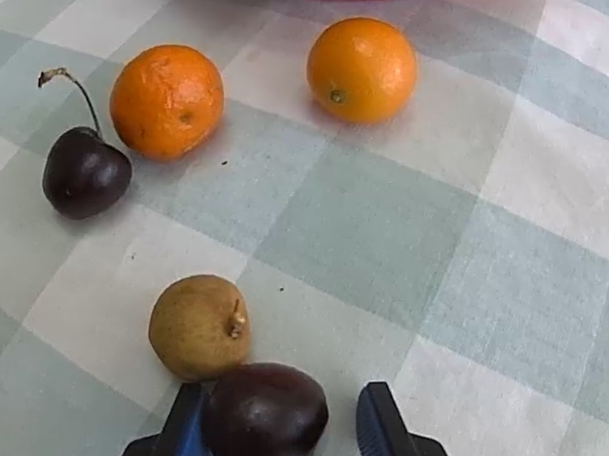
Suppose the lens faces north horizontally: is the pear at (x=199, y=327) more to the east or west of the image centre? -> west
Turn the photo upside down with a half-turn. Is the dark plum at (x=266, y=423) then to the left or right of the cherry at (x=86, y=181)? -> left
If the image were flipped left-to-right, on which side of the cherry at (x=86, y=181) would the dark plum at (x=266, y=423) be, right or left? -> left
